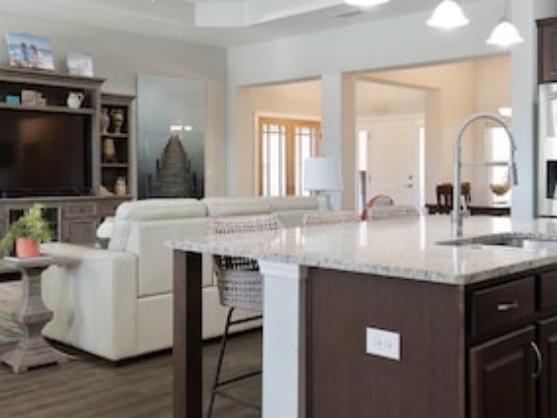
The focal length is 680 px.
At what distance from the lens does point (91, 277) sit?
163 inches

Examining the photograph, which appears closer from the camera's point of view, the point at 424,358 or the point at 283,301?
the point at 424,358

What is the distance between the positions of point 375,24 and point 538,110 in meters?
3.66

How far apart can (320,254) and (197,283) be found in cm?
77

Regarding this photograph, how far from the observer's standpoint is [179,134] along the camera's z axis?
8.86 metres

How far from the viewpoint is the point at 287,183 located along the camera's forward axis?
11.5 metres

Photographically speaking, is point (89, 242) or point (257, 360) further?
point (89, 242)

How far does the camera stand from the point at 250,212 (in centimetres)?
452

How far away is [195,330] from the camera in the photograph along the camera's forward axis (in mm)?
2807

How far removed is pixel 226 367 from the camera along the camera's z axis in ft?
13.2

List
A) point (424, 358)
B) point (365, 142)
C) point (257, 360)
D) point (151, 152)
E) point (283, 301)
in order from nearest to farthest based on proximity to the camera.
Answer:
1. point (424, 358)
2. point (283, 301)
3. point (257, 360)
4. point (151, 152)
5. point (365, 142)

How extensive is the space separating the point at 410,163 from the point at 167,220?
302 inches

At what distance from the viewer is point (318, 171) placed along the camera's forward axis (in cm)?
626

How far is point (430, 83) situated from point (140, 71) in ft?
14.9

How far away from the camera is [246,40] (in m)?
8.95

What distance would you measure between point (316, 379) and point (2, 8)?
251 inches

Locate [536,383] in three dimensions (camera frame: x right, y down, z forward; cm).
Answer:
(84, 57, 226)

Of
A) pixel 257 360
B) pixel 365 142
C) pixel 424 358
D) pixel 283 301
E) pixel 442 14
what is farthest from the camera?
pixel 365 142

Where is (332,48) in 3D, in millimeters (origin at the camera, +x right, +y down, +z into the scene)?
(670, -2009, 8365)

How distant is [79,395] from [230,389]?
2.56 feet

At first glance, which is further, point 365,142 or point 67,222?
point 365,142

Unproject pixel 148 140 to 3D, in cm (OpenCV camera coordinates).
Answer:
(-165, -88, 855)

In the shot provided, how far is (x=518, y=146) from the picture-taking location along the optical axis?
4857 millimetres
